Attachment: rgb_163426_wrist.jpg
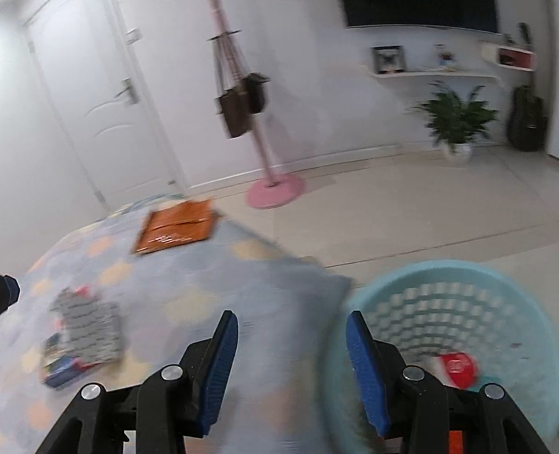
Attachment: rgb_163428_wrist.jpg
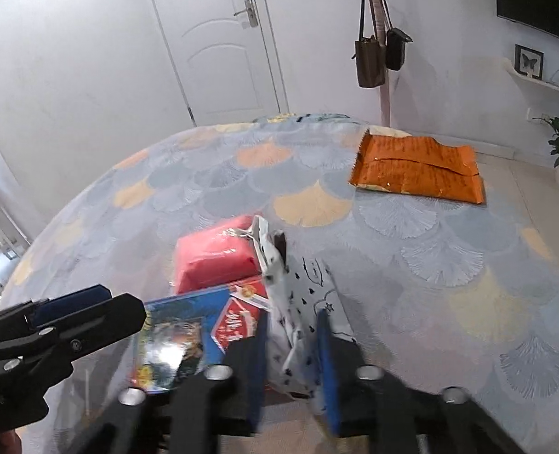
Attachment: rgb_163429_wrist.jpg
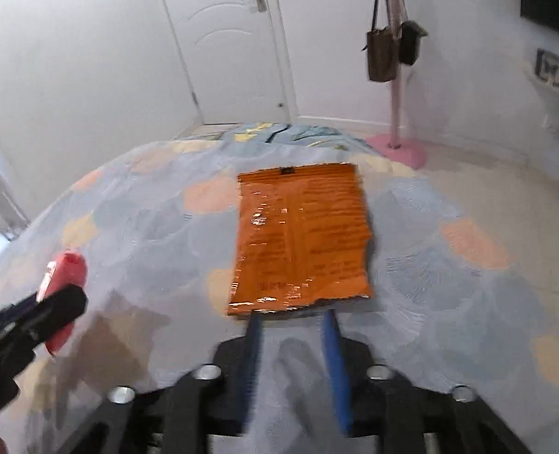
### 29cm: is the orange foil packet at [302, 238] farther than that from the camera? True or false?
False

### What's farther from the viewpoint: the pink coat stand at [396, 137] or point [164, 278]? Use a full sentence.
Of the pink coat stand at [396, 137] and point [164, 278], the camera is farther from the pink coat stand at [396, 137].

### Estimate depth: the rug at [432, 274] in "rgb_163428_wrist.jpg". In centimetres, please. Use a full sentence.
Along the camera's viewing axis, the rug at [432, 274] in "rgb_163428_wrist.jpg" is 15.1cm out.

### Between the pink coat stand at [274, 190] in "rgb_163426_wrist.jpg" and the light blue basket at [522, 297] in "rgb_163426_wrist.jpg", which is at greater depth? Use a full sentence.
For the pink coat stand at [274, 190] in "rgb_163426_wrist.jpg" versus the light blue basket at [522, 297] in "rgb_163426_wrist.jpg", the deeper object is the pink coat stand.

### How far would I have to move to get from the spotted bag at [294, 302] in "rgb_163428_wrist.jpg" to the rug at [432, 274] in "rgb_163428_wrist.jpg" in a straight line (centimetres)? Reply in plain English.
Straight-line distance, the spotted bag at [294, 302] in "rgb_163428_wrist.jpg" to the rug at [432, 274] in "rgb_163428_wrist.jpg": 9.4cm.

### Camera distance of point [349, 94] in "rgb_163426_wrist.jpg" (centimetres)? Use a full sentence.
Seen from the camera, point [349, 94] in "rgb_163426_wrist.jpg" lies at a depth of 156.0cm.

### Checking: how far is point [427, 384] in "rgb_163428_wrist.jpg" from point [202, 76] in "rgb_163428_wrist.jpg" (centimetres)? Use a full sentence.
distance from point [427, 384] in "rgb_163428_wrist.jpg" to point [202, 76] in "rgb_163428_wrist.jpg" is roughly 215.8cm

